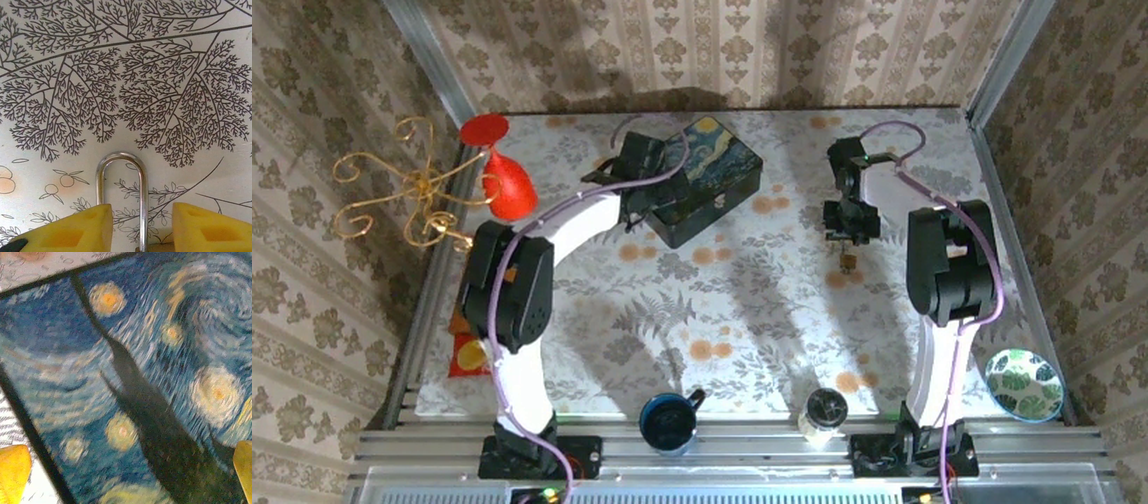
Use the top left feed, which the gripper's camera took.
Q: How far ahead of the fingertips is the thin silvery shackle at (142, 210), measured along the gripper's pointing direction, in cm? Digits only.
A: 1.3
